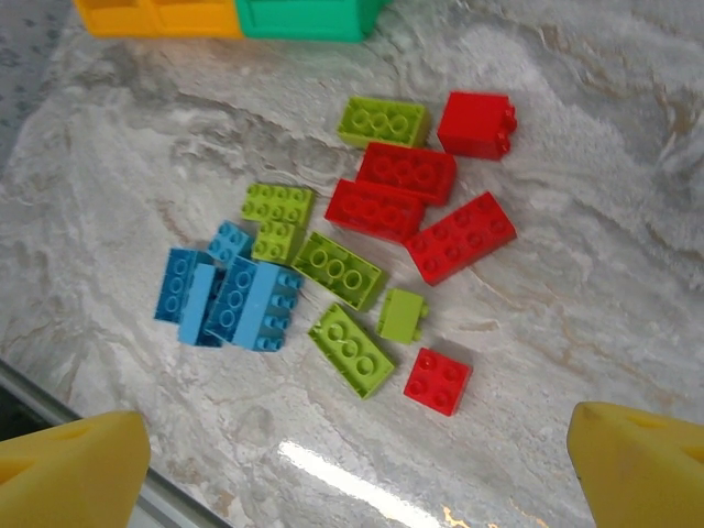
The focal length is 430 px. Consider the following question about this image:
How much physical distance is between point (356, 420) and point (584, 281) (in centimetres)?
17.1

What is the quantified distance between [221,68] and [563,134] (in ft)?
1.081

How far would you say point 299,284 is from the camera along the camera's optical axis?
1.074ft

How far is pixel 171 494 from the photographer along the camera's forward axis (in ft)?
1.129

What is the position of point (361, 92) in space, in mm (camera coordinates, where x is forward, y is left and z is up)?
(352, -6, 141)

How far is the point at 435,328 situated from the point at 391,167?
0.378 ft

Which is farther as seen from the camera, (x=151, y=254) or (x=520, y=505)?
(x=151, y=254)

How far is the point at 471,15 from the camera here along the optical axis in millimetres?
325

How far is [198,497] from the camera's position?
0.333 metres

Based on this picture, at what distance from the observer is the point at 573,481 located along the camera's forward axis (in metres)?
0.235

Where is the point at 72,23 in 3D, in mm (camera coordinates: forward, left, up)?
(576, 381, 326)

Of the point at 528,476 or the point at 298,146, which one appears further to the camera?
the point at 298,146

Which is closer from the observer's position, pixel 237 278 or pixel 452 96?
pixel 452 96

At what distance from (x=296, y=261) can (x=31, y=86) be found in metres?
0.550

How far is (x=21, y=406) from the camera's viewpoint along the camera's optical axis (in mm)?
436

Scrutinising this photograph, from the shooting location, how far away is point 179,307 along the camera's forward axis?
0.357m

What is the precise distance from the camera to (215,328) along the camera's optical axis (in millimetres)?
337

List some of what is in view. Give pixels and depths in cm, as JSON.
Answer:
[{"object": "blue group", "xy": [232, 300], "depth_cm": 33.4}]
